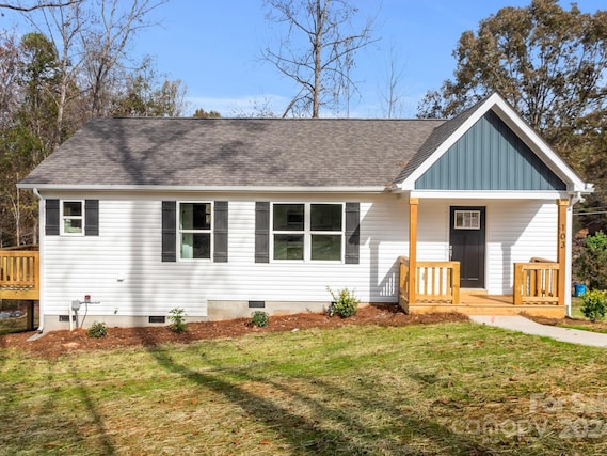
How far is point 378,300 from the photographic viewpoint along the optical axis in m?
10.5

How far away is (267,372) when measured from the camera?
22.3 ft

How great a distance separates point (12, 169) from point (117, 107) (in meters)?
9.47

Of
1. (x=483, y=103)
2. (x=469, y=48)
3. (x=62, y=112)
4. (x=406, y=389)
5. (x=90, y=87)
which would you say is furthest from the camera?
(x=469, y=48)

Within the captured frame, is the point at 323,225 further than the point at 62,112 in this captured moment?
No

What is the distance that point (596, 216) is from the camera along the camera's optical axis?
40.1 meters

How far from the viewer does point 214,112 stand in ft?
116

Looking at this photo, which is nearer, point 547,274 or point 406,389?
point 406,389

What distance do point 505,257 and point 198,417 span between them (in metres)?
8.65

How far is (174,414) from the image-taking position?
5174 millimetres

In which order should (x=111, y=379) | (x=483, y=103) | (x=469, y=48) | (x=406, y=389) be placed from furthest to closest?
(x=469, y=48)
(x=483, y=103)
(x=111, y=379)
(x=406, y=389)

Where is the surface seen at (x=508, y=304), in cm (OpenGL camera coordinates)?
(449, -168, -946)

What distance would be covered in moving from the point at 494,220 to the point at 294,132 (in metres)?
6.04

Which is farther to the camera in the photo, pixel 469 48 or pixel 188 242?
pixel 469 48

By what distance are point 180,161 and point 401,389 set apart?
812cm

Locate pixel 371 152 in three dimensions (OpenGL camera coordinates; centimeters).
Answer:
(185, 206, -1168)

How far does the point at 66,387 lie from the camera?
6.79 meters

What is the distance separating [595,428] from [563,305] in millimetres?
5994

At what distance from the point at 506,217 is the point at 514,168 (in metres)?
1.86

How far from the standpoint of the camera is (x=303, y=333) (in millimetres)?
9126

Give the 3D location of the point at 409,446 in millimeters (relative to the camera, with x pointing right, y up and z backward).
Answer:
(958, -1985, -3908)

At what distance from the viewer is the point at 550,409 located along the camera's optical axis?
176 inches

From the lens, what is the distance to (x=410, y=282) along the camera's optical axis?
931 cm
